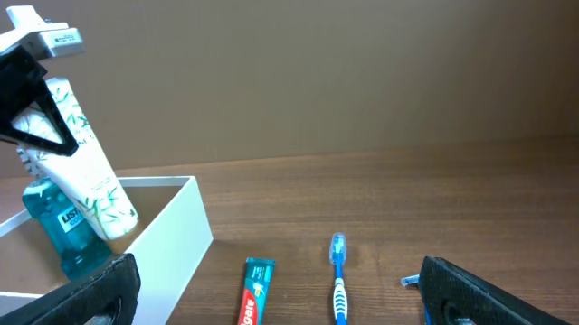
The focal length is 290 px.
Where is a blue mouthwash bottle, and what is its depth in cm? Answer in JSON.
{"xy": [83, 249], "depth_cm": 34.7}
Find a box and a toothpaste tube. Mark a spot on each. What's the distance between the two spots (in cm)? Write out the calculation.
Box: at (169, 246), depth ~ 30.3 cm
Toothpaste tube: at (260, 266), depth ~ 33.6 cm
Offset across the image ~ 9.6 cm
Depth offset = 33.6 - 30.3 = 3.3 cm
Distance = sqrt(offset across the image**2 + depth offset**2) = sqrt(9.6**2 + 3.3**2) = 10.2 cm
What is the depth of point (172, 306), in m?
0.308
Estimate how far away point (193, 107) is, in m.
0.598
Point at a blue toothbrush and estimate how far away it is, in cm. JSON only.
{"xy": [338, 239], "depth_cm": 34.4}
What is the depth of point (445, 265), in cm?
8.3
